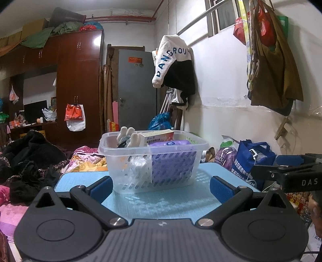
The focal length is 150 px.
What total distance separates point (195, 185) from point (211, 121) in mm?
1002

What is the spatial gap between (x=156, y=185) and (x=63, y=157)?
1.220 meters

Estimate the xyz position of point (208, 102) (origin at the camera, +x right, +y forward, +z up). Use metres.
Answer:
(0.453, 1.300, 0.379)

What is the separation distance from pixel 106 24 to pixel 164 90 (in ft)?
6.365

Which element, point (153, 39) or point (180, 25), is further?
point (153, 39)

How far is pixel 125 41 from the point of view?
97.48 inches

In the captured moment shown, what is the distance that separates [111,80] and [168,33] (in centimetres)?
135.1

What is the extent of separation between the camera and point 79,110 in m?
2.080

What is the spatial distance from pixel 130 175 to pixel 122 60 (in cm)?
267.6

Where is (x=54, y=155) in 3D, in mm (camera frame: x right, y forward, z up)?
(-949, 1098, -110)

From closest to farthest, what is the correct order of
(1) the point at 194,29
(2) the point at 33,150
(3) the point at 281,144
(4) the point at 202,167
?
1. (4) the point at 202,167
2. (3) the point at 281,144
3. (2) the point at 33,150
4. (1) the point at 194,29

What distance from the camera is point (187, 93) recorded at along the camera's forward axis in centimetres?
150.2

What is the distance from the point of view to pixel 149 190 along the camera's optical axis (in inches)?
14.91

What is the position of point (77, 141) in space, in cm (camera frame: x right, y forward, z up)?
(-138.0, 223.7, 2.1)

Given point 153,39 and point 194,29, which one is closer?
point 194,29

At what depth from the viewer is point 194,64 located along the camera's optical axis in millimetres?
1433

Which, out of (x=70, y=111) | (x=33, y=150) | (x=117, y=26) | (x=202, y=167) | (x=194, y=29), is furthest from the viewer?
(x=117, y=26)

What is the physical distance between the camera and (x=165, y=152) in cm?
34.3

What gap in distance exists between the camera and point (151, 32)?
100.64 inches

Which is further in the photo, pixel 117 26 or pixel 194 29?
pixel 117 26

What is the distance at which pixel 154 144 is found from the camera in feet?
1.287

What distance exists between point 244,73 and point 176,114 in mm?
1087

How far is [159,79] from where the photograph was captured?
1295mm
